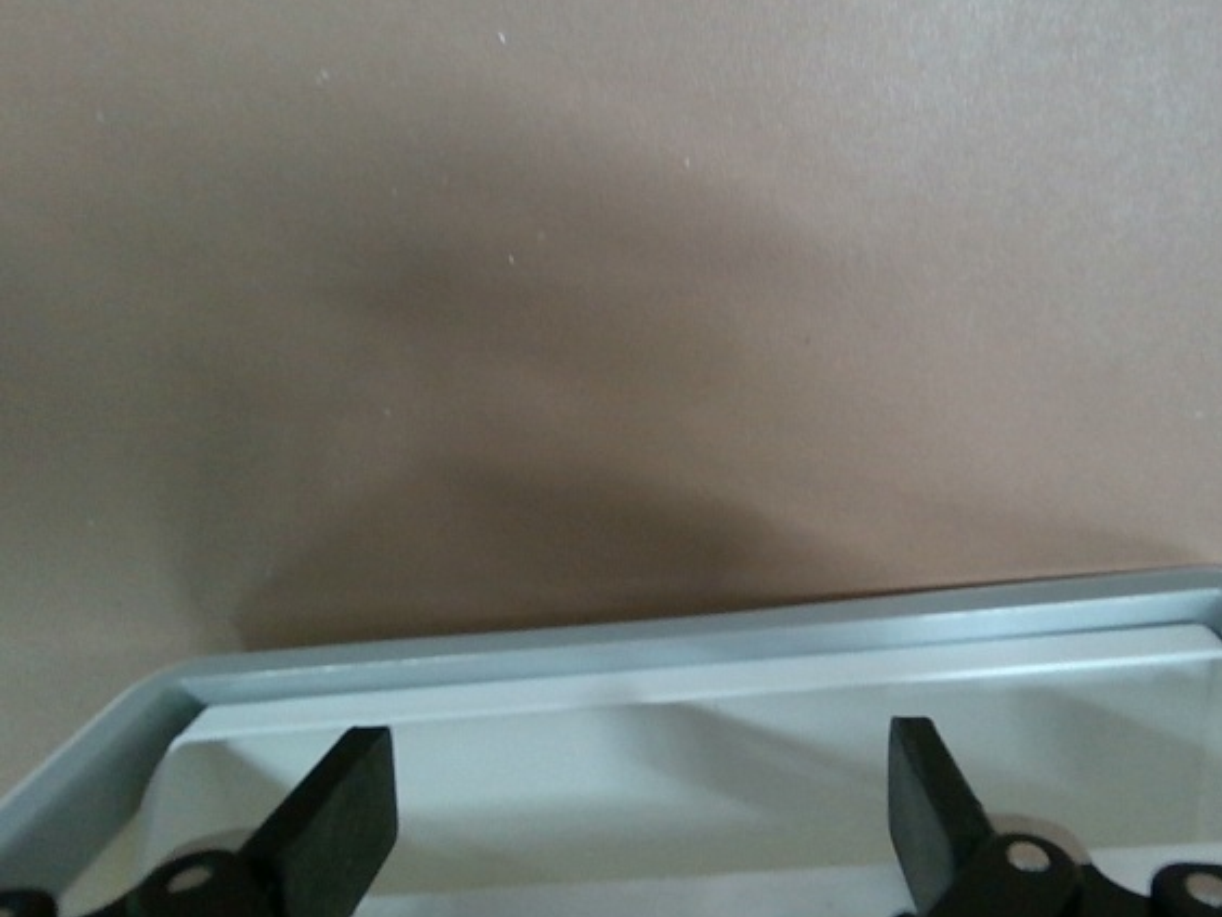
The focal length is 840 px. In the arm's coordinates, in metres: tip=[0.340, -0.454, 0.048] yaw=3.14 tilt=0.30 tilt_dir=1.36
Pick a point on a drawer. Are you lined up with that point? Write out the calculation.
Drawer: at (716, 642)
Where the gripper would land: (647, 741)
Offset right in the picture ~ 0.012 m
Offset up in the picture ~ -0.002 m
Picture right, in the arm's axes = (cos(yaw), sin(yaw)) = (cos(3.14), sin(3.14)) = (-1.000, 0.002)
Picture up, in the arm's axes = (-sin(yaw), cos(yaw)) = (-0.002, -1.000)
Move = offset right * picture right + offset up * picture up = 0.012 * (-1.000, 0.002) + (-0.002) * (-0.002, -1.000) = (-0.012, 0.002) m
New position = tip + move = (0.340, -0.454) + (-0.012, 0.002) = (0.328, -0.452) m
Distance to move = sqrt((-0.012)**2 + 0.002**2) = 0.012 m
Lined up (within 0.02 m)? 0.012 < 0.02, so yes
